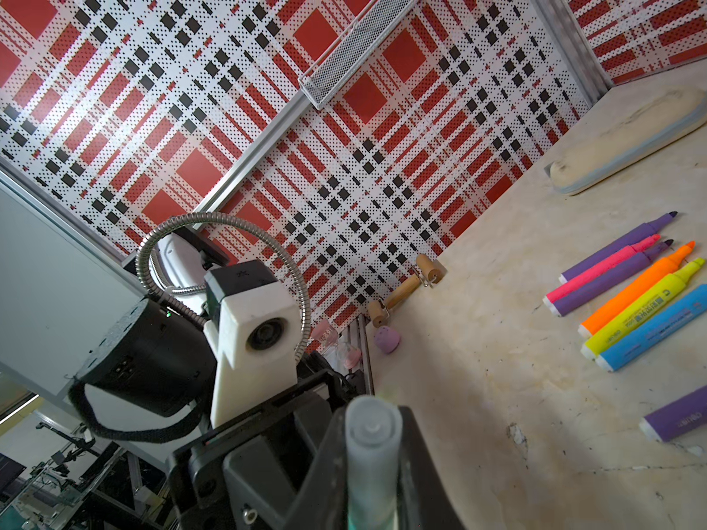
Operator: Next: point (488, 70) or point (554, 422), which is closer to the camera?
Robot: point (554, 422)
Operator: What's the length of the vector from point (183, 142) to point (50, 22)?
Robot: 277 millimeters
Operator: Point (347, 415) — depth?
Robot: 80 millimeters
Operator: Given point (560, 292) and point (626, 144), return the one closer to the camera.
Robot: point (560, 292)
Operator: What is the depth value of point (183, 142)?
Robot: 644 millimeters
